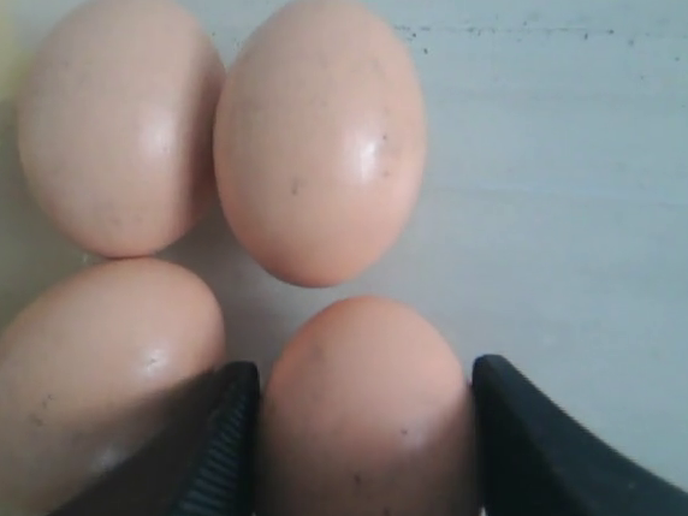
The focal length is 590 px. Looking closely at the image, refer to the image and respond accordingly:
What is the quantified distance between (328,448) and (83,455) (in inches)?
1.75

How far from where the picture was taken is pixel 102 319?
4.31 inches

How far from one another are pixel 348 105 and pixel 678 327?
3.47 inches

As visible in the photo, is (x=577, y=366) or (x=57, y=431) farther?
(x=577, y=366)

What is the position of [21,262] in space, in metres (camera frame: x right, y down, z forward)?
(-0.077, 0.001, 0.144)

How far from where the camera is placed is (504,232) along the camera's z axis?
0.138 m

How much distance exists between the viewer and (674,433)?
12.9 cm

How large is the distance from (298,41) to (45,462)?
8.6 centimetres

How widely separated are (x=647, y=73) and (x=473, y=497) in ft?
0.332

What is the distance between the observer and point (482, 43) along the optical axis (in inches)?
5.60

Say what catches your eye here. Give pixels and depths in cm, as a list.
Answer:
- gripped egg (363, 419): 9.4 cm

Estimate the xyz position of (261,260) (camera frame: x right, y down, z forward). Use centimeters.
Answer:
(-1.6, 0.0, 11.7)

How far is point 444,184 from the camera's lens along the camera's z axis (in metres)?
0.141

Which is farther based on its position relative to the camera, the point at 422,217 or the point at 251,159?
the point at 422,217

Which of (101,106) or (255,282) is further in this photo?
(255,282)

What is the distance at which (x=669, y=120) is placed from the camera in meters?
0.133

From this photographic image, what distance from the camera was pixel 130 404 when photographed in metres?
0.108

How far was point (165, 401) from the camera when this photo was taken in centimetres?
11.0
